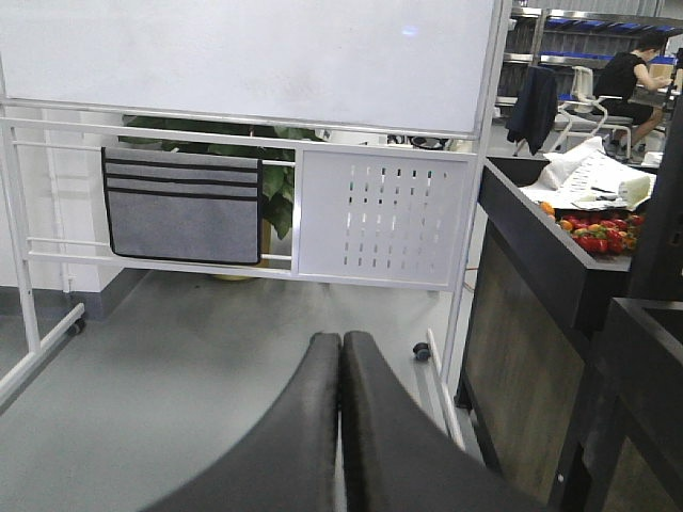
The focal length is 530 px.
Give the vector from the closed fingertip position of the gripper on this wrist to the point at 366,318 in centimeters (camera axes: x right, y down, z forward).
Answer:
(10.8, 28.2, 195.6)

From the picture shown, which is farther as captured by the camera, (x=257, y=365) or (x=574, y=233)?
(x=257, y=365)

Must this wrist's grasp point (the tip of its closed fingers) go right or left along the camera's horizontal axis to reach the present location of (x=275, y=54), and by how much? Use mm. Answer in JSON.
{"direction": "left", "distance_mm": 147}

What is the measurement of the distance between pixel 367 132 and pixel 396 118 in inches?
3.01

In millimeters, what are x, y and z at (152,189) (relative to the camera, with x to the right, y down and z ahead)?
(-471, -126, 1340)

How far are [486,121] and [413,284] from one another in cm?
46.1

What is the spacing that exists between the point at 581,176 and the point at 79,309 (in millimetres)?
1611

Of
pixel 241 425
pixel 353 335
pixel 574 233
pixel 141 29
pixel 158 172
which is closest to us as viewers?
pixel 353 335

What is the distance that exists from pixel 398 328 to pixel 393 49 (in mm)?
1118

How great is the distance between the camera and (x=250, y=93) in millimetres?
1264

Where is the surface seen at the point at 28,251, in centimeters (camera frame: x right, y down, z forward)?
(-85.0, 3.3, 146.1)

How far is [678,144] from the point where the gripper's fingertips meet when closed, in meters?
0.671

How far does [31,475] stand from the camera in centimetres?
124.6

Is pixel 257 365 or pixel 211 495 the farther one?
pixel 257 365

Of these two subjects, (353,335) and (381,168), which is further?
(381,168)

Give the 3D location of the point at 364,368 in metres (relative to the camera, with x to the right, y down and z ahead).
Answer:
(0.005, 0.024, 0.098)

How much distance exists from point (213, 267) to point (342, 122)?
0.518 meters

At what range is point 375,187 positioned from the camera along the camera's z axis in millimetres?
1339

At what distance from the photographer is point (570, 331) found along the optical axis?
0.881 m

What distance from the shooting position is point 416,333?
199.8cm

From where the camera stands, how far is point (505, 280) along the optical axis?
1.226 metres

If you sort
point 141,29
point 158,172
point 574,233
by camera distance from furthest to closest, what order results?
point 158,172
point 141,29
point 574,233

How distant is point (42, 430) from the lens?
4.555ft

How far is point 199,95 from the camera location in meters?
1.269

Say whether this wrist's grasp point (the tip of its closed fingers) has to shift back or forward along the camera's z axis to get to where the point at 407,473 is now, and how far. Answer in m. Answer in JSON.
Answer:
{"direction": "back", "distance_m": 0.054}

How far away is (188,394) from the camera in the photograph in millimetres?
1566
